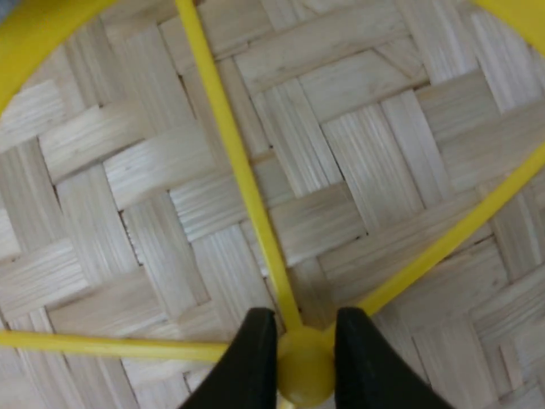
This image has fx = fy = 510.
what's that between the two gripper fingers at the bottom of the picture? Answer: it's a rounded yellow knob or hub where the thin yellow bars meet.
Depth estimate for the spot located at <343, 147>, please. Answer: Looks like 5.0 in.
I'd like the distance from the camera to pixel <202, 318>. Answer: That's 5.0 in.
Distance of pixel <306, 240> from the lens? Answer: It's 4.9 in away.
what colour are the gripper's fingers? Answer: they're black.
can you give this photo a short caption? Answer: gripper over a yellow spoked object on a woven surface
